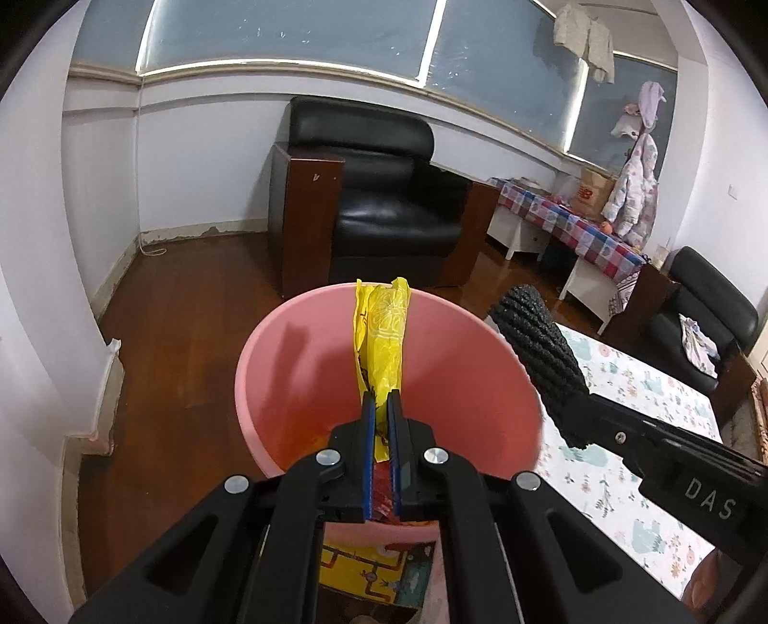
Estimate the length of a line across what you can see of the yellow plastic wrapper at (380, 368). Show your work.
Physical size ≈ 2.1 cm
Edges: (356, 366), (401, 370)
Size in the image = √((401 - 356)² + (370 - 366)²) = 45 px
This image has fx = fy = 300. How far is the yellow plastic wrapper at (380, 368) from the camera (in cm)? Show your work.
Depth = focal length × physical size / size in the image = 300 × 2.1 / 45 = 14.0 cm
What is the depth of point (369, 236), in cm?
103.5
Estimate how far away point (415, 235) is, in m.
1.12
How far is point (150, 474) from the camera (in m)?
0.48
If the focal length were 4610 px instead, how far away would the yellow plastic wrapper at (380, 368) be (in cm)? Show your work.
Depth = focal length × physical size / size in the image = 4610 × 2.1 / 45 = 215.1 cm
